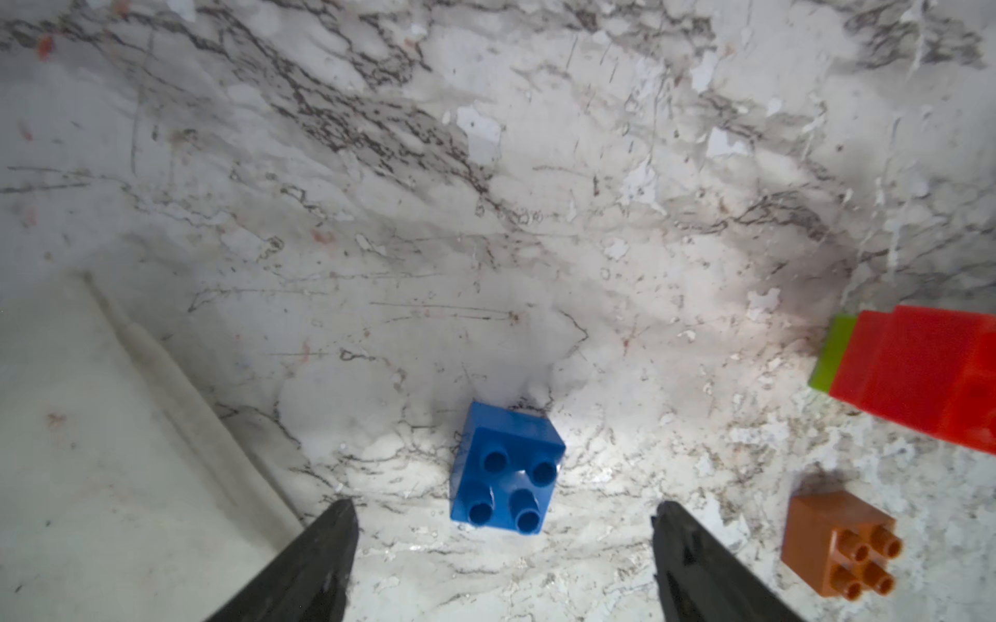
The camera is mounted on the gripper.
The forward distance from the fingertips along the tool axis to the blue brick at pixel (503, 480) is 1.6 cm.
